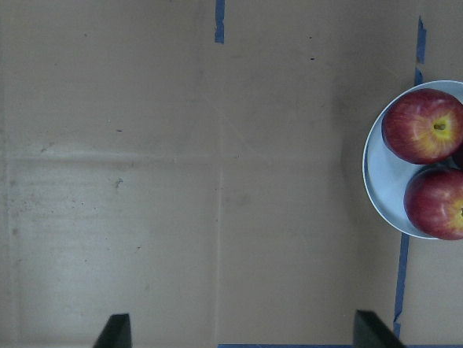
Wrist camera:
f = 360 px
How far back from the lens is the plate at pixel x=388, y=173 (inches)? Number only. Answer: 17.0
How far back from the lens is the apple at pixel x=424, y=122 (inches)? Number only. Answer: 14.3
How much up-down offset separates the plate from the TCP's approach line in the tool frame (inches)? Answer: 2.0 up
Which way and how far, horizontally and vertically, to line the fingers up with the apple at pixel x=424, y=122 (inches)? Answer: 7.8 to the right, then 4.2 up
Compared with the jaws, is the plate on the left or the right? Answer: right
